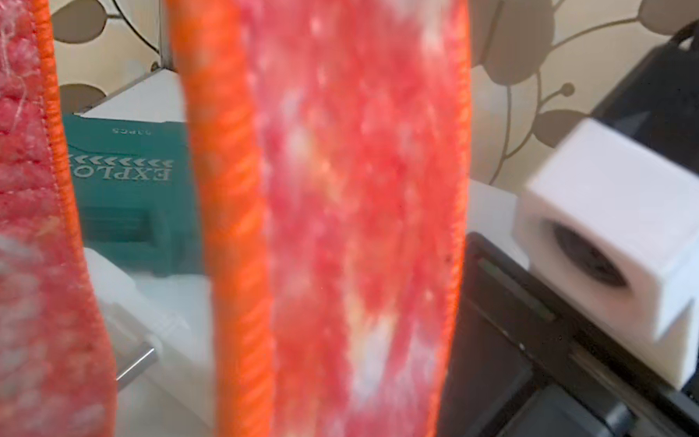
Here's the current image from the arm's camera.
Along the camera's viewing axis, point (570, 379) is 15.7 cm out.
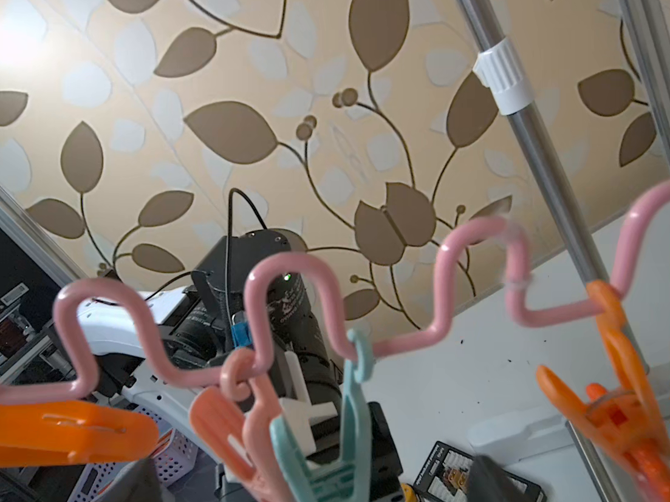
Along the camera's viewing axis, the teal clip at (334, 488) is 11.6 cm out.
